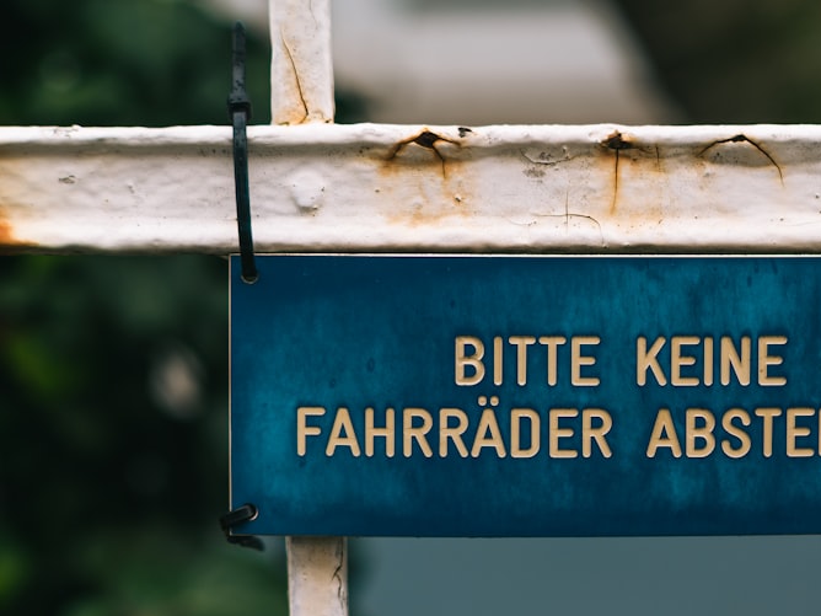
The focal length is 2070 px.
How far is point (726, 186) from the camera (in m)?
0.55
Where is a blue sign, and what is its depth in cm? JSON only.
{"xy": [612, 397], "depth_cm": 54.7}
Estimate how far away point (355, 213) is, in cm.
55.0
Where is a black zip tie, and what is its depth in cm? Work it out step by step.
Pixel: (240, 151)
Endpoints: (235, 23), (247, 282)
Apparent size = sqrt((247 - 235)^2 + (282 - 23)^2) = 259 px
Real size: about 6.8 cm
Depth = focal length * real size / apparent size = 2070 * 6.8 / 259 = 54.3 cm
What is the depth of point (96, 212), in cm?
55.5
